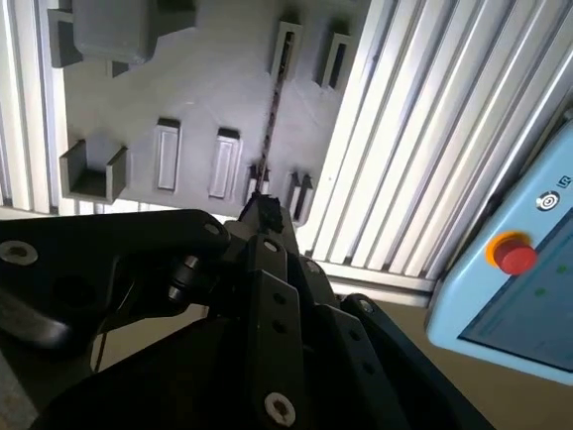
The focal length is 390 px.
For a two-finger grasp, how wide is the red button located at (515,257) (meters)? Just about 0.030 meters.
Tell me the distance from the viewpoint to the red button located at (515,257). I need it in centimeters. I'd estimate 31.6 centimeters.
